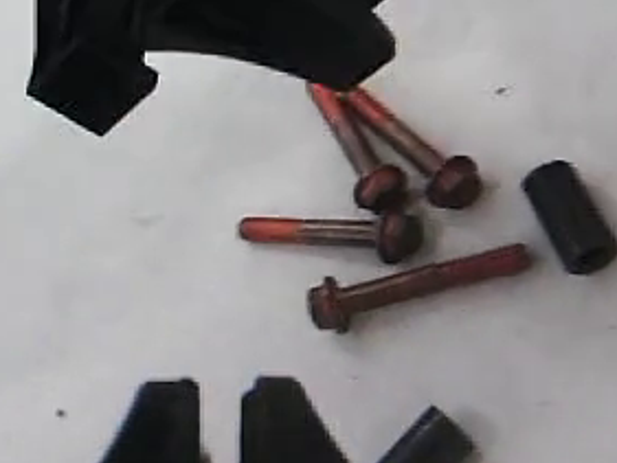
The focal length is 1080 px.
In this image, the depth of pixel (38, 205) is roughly 48.0 cm.
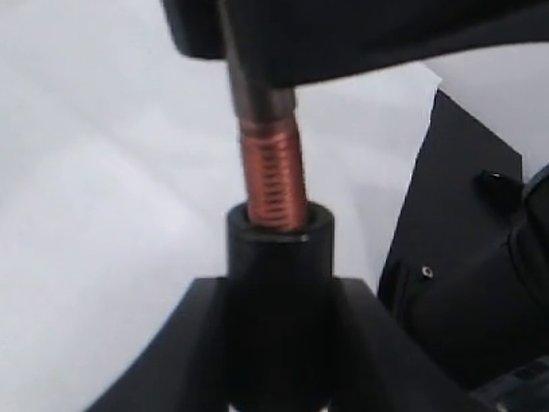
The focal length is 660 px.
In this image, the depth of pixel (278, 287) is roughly 10.6 cm.
